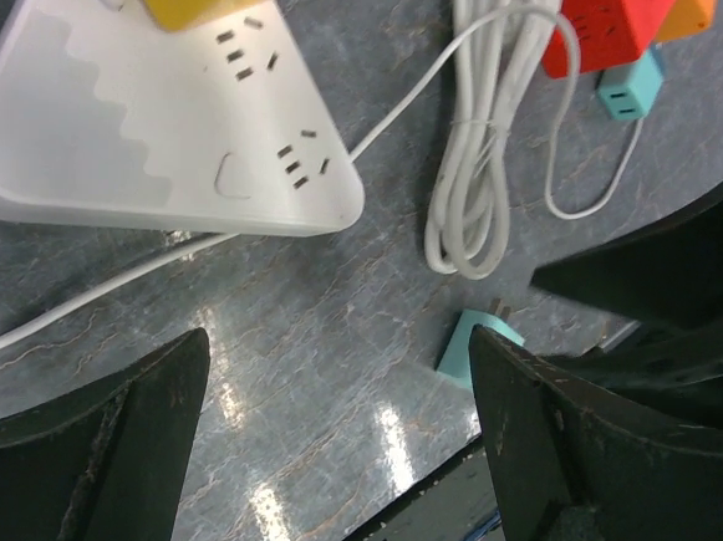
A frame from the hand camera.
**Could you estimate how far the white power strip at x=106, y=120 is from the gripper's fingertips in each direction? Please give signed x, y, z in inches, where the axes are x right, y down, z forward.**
-2.5, -2.5, -0.6

